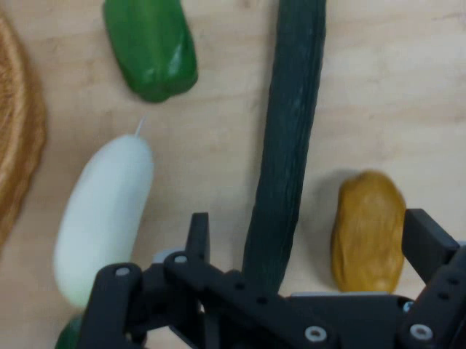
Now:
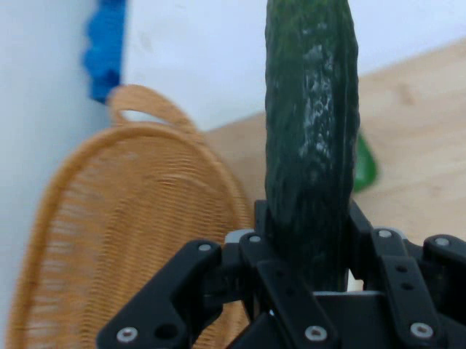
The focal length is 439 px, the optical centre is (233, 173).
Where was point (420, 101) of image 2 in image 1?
[257, 7]
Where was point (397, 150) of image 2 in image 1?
[224, 56]
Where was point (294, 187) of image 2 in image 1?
moved
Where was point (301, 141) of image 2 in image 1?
moved
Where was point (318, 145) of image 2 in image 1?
moved
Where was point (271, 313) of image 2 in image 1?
on the gripper
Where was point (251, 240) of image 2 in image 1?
on the gripper
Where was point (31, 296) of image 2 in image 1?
out of view
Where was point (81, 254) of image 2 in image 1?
out of view
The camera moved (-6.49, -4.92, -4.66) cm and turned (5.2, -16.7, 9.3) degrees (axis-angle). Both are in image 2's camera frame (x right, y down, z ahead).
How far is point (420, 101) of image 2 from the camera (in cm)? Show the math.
Match in image 1: (257, 7)
Lens distortion: small
With the camera's turn undone = (257, 7) rotated by (-5.2, 16.7, -9.3) degrees = (363, 32)
Disparity in y = 32 - 101 = -69 px
Pixels from centre = 32 - 173 = -141 px
Depth = (focal length * move down - pixels from centre * move ahead) / disparity = (439 * (-4.92) - (-141) * (-4.66)) / (-69) = (-2159.88 - 657.06) / (-69) = -2816.94 / (-69) = 40.8 cm
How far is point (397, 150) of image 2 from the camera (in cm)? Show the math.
Match in image 1: (224, 56)
Lens distortion: small
With the camera's turn undone = (224, 56) rotated by (-5.2, 16.7, -9.3) degrees = (337, 87)
Disparity in y = 87 - 150 = -63 px
Pixels from centre = 87 - 173 = -86 px
Depth = (focal length * move down - pixels from centre * move ahead) / disparity = (439 * (-4.92) - (-86) * (-4.66)) / (-63) = (-2159.88 - 400.76) / (-63) = -2560.64 / (-63) = 40.6 cm
